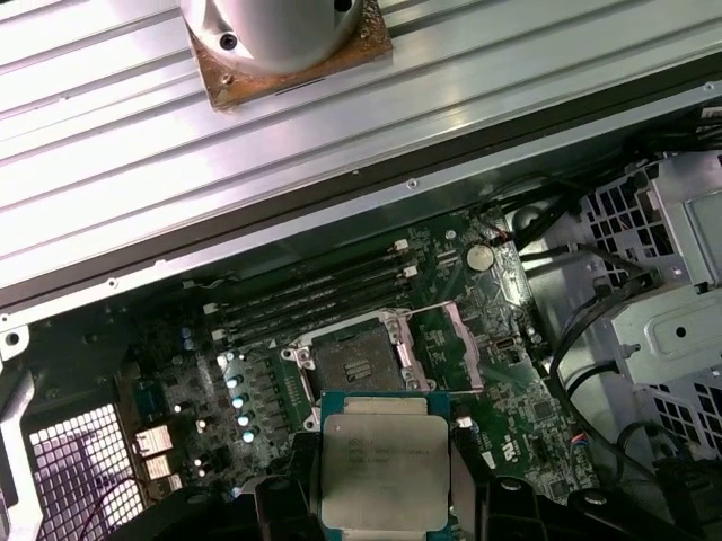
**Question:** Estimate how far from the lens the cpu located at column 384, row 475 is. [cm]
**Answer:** 15.1 centimetres

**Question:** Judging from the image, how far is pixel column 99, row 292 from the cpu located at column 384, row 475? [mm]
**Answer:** 142 millimetres

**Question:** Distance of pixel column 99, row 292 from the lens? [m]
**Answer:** 0.194 metres

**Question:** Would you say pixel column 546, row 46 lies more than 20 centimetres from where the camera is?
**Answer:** yes

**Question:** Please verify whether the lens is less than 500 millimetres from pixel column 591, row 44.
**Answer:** yes

